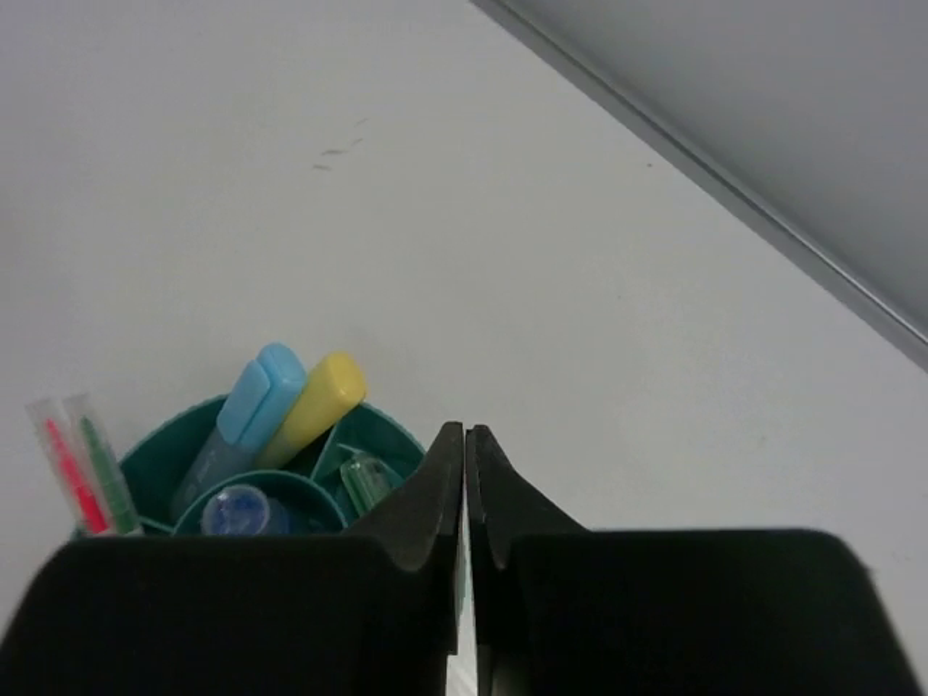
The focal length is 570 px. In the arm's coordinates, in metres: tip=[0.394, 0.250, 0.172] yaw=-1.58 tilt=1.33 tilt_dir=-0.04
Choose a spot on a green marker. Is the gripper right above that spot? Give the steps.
Green marker: at (363, 479)
Going straight down, the gripper lands at: (423, 548)
Gap right in the picture: about -0.032 m
Gap up in the picture: about 0.023 m
Picture right, in the arm's axes = (cos(yaw), sin(yaw)) = (cos(-1.58), sin(-1.58)) = (-0.009, -1.000)
Picture up, in the arm's axes = (-sin(yaw), cos(yaw)) = (1.000, -0.009)
Move = gap right * picture right + gap up * picture up = -0.032 * (-0.009, -1.000) + 0.023 * (1.000, -0.009) = (0.023, 0.032) m
Target = tip + move = (0.394, 0.250) + (0.023, 0.032) = (0.417, 0.282) m
Distance to move = sqrt(0.023^2 + 0.032^2) = 0.039 m
Lined up (within 0.02 m)? 0.039 >= 0.02, so no
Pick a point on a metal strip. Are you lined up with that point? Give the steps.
Metal strip: at (725, 189)
Going straight down, the gripper lands at: (423, 548)
Gap right in the picture: about 0.243 m
Gap up in the picture: about 0.289 m
Picture right, in the arm's axes = (cos(yaw), sin(yaw)) = (cos(-1.58), sin(-1.58)) = (-0.009, -1.000)
Picture up, in the arm's axes = (-sin(yaw), cos(yaw)) = (1.000, -0.009)
Move = gap right * picture right + gap up * picture up = 0.243 * (-0.009, -1.000) + 0.289 * (1.000, -0.009) = (0.287, -0.246) m
Target = tip + move = (0.394, 0.250) + (0.287, -0.246) = (0.681, 0.004) m
Distance to move = sqrt(0.287^2 + (-0.246)^2) = 0.378 m
Lined up (within 0.02 m)? 0.378 >= 0.02, so no
